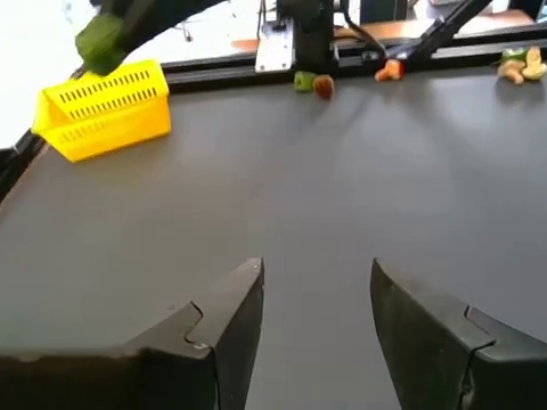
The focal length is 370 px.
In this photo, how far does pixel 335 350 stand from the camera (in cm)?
25.3

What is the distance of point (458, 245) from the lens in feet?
0.978

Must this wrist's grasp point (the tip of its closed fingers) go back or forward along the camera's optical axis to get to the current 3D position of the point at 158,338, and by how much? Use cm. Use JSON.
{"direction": "back", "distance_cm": 4.9}

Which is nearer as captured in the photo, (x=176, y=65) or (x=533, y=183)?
(x=533, y=183)

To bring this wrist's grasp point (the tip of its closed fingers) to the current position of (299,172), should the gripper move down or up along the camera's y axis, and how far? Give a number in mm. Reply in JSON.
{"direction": "up", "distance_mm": 54}

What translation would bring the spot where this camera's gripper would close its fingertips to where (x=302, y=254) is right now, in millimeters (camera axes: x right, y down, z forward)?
(11, 22, 205)

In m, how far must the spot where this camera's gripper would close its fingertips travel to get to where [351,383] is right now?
0.164

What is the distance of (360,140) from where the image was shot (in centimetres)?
41.0

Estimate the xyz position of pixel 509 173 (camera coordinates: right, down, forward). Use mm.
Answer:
(228, -30, 345)

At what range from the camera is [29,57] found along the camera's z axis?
3021mm

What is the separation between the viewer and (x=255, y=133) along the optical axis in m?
0.445

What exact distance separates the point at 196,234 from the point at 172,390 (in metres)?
0.311

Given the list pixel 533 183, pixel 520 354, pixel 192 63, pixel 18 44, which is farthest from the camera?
pixel 18 44

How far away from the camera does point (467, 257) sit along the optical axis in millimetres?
288

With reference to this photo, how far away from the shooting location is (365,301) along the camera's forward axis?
0.904 feet

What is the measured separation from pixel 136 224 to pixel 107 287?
70 millimetres

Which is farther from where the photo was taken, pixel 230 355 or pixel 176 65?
pixel 176 65

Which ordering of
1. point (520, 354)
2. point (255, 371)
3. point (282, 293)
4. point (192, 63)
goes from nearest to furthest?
point (520, 354) → point (255, 371) → point (282, 293) → point (192, 63)

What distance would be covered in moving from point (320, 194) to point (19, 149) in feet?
1.229

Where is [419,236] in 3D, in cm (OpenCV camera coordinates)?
(12.5, 2.7, 31.0)

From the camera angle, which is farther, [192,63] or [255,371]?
[192,63]

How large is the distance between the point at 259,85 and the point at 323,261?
0.311 meters

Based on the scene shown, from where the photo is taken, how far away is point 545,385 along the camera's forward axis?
0.138 feet

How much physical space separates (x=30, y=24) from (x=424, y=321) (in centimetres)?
386.1

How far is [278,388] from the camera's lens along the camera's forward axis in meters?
0.241

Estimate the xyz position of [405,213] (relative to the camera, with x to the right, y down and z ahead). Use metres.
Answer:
(0.119, 0.008, 0.329)
